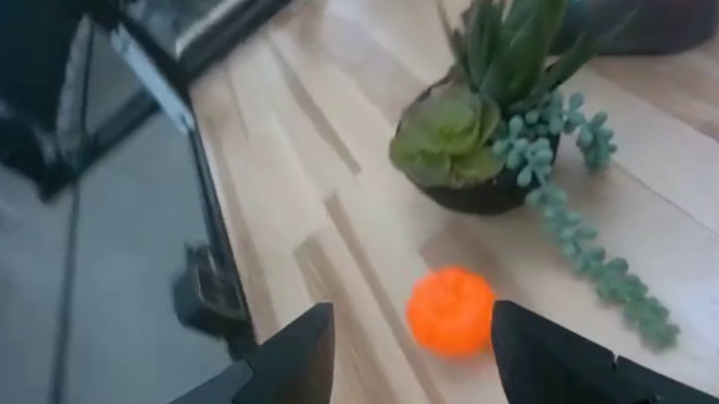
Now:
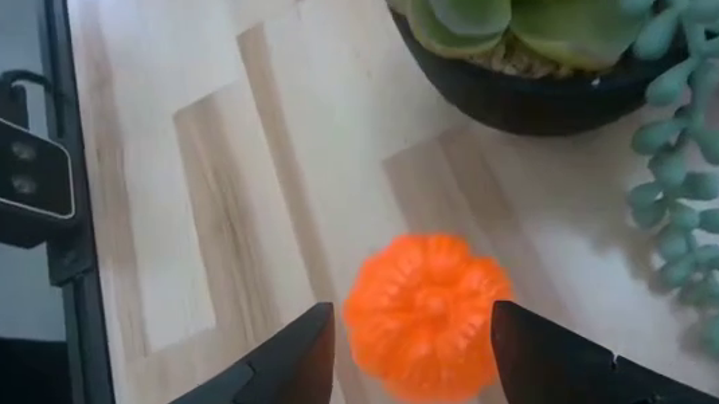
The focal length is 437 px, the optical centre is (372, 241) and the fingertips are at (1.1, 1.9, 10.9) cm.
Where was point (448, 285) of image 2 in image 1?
[456, 287]
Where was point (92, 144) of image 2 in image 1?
[245, 276]
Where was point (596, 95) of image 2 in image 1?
[499, 187]
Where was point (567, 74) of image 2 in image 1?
[484, 181]
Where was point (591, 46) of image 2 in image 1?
[487, 168]
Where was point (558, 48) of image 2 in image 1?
[474, 172]
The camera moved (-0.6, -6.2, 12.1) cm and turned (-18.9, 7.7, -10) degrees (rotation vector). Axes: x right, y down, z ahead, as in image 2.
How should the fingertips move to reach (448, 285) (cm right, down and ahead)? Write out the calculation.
In image 1: (456, 287)
Lens distortion: small
With the camera's turn undone = (456, 287) rotated by (18.9, -7.7, 10) degrees = (400, 151)
Disparity in y = 151 - 285 = -134 px
Pixels from centre = 151 - 241 = -90 px
Depth = (focal length * move down - pixels from centre * move ahead) / disparity = (437 * (-6.2) - (-90) * 12.1) / (-134) = (-2709.4 - (-1089)) / (-134) = -1620.4 / (-134) = 12.1 cm
Right of the camera = (x - centre x) * depth / focal length = (448 - 372) * 12.1 / 437 = 2.1 cm
Down from the camera = (y - centre y) * depth / focal length = (285 - 241) * 12.1 / 437 = 1.2 cm
Offset = (right, down, depth) - fingertips = (2.1, 1.2, 12.1) - (1.1, 1.9, 10.9) = (1.0, -0.7, 1.2) cm
Between the fingers? maybe
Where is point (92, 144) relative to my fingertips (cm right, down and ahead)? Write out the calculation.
In image 1: (245, 276)
Lens distortion: small
With the camera's turn undone = (245, 276) rotated by (18.9, -7.7, 10) degrees = (180, 97)
Disparity in x = 180 - 92 = 88 px
Pixels from centre = 180 - 372 = -192 px
Depth = (focal length * move right - pixels from centre * move ahead) / disparity = (437 * (-0.6) - (-192) * 12.1) / 88 = (-262.2 - (-2323.2)) / 88 = 2061 / 88 = 23.4 cm
Right of the camera: about -15.2 cm
Down from the camera: about -5.3 cm
Offset = (right, down, depth) - fingertips = (-15.2, -5.3, 23.4) - (1.1, 1.9, 10.9) = (-16.3, -7.2, 12.5) cm
Between the fingers? no
